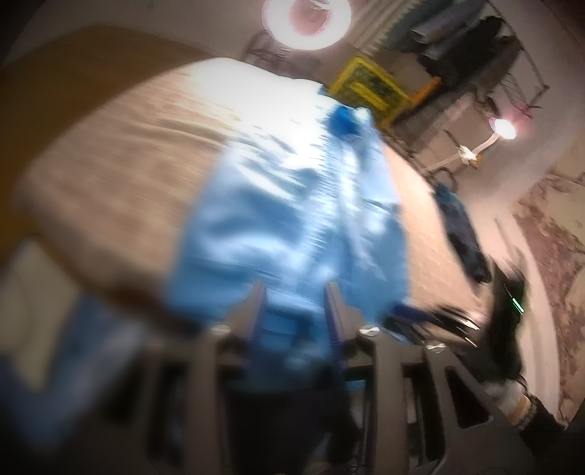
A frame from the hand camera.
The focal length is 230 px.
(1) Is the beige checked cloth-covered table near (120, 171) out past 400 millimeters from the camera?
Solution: no
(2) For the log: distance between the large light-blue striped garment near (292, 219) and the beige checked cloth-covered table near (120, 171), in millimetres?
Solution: 203 millimeters
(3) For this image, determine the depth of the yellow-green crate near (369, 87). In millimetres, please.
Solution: 914 millimeters
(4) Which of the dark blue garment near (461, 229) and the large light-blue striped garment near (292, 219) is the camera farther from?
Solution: the dark blue garment
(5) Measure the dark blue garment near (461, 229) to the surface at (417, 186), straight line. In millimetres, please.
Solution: 198 millimeters
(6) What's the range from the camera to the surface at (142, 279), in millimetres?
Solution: 157 millimeters
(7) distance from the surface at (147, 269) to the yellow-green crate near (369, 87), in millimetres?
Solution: 1187 millimeters
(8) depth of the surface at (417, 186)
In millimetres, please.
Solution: 620 millimeters
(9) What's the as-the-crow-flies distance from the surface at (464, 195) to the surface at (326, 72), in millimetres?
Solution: 1452 millimeters
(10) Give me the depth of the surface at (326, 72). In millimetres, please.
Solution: 1005 millimeters
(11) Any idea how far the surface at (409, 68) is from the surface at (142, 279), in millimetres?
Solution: 1500 millimeters
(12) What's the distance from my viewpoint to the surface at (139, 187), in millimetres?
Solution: 189 millimeters
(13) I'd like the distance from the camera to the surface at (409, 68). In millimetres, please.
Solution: 921 millimeters
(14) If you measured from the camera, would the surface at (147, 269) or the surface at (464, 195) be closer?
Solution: the surface at (147, 269)
